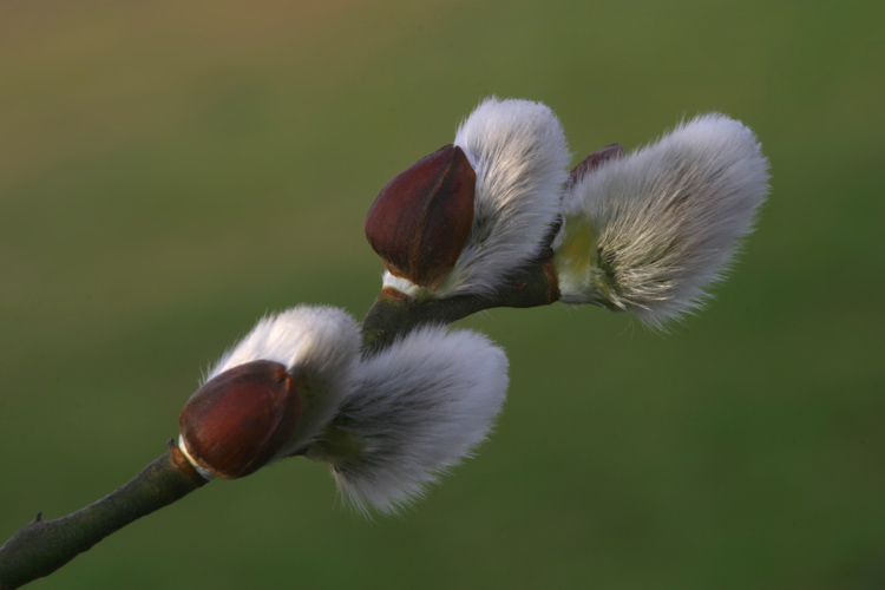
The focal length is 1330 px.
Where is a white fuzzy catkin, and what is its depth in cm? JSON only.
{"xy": [662, 220], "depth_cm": 9.2}
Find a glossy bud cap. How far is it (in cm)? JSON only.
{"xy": [424, 217], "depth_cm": 8.7}
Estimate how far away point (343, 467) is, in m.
0.087
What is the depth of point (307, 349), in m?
0.076
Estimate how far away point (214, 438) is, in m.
0.077
